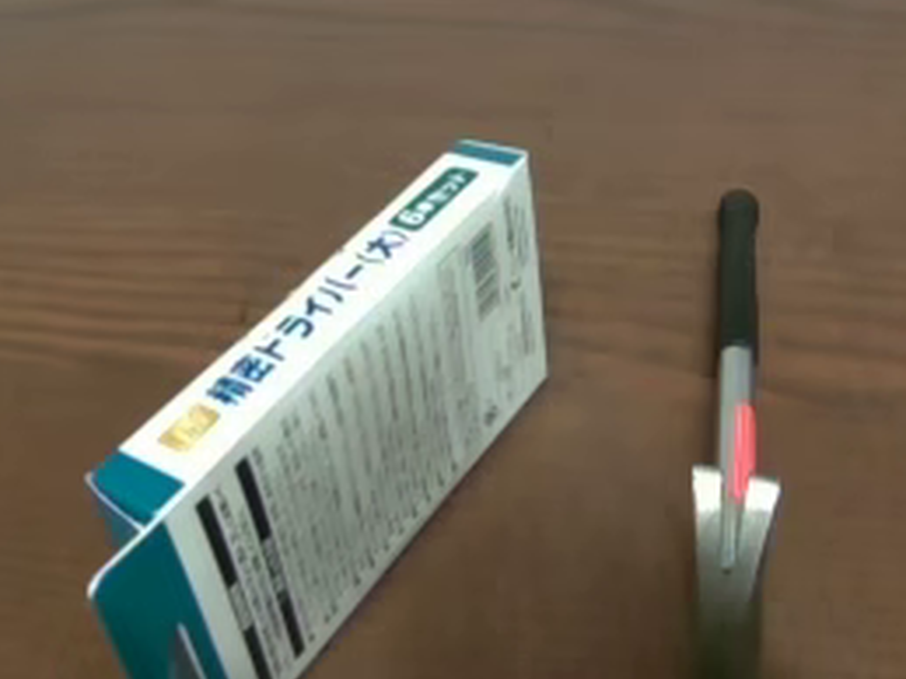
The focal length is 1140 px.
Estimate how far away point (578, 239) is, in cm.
37.9
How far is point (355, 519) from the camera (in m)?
0.26
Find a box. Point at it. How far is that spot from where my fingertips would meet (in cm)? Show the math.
Where the fingertips would meet: pixel (382, 627), depth: about 9.5 cm
Box: pixel (271, 488), depth: about 23.0 cm
Forward = object depth - fingertip depth = 23.0 - 9.5 = 13.5 cm
Right of the fingertips: about -2.4 cm
Down from the fingertips: about 1.9 cm
Straight-line distance = sqrt(forward^2 + right^2 + down^2) = sqrt(13.5^2 + (-2.4)^2 + 1.9^2) = 13.8 cm
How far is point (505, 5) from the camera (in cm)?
51.6
